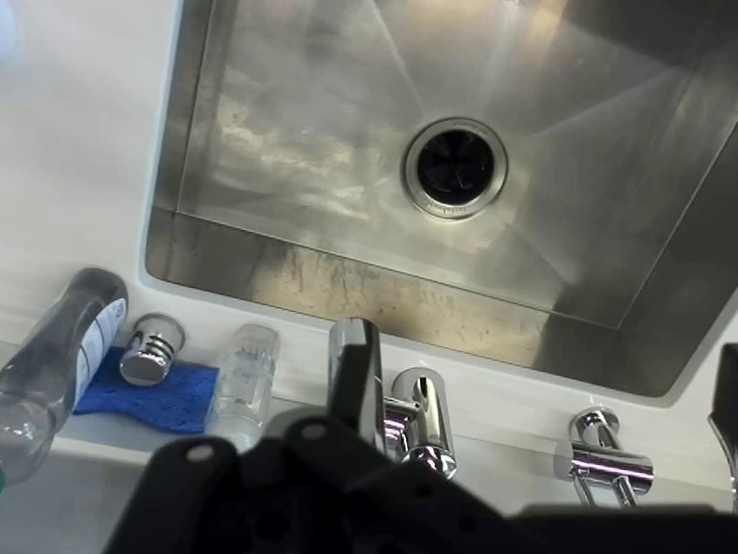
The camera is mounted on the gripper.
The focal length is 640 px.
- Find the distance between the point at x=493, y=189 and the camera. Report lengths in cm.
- 73.7 centimeters
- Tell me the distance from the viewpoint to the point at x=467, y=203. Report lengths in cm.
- 74.5 centimeters
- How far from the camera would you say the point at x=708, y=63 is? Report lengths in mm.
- 668 millimeters
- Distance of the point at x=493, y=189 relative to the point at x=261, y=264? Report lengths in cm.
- 27.6 centimeters
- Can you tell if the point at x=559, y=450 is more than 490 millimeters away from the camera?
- Yes
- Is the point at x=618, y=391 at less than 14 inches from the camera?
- No
